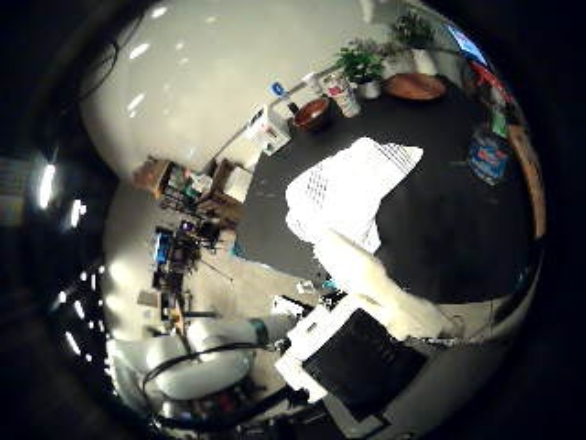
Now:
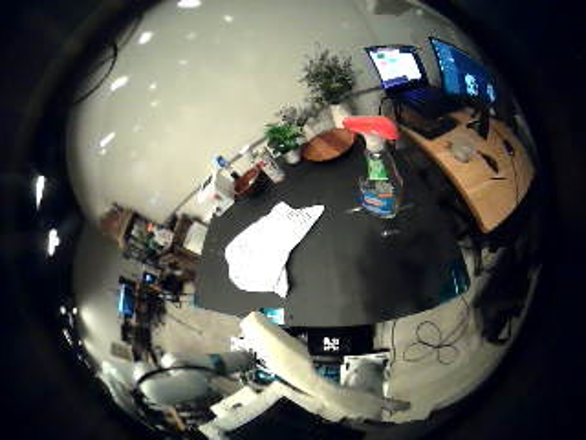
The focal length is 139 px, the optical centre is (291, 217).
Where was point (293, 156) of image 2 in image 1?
[373, 90]
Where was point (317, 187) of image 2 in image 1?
[407, 129]
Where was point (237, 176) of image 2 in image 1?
[296, 109]
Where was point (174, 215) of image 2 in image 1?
[214, 161]
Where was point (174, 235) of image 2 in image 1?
[214, 181]
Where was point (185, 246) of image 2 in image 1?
[226, 192]
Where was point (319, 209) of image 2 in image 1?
[417, 152]
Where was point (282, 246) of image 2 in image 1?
[373, 189]
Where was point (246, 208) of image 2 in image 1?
[308, 144]
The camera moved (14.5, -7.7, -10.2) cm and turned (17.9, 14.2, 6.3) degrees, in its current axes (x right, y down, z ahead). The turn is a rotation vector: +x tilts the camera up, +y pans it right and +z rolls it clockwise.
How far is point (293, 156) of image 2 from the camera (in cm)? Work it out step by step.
In image 1: (373, 90)
Lens distortion: too large to triangulate
Depth ≈ 65.3 cm
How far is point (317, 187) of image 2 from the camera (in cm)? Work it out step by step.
In image 1: (407, 129)
Lens distortion: too large to triangulate
Depth ≈ 54.3 cm
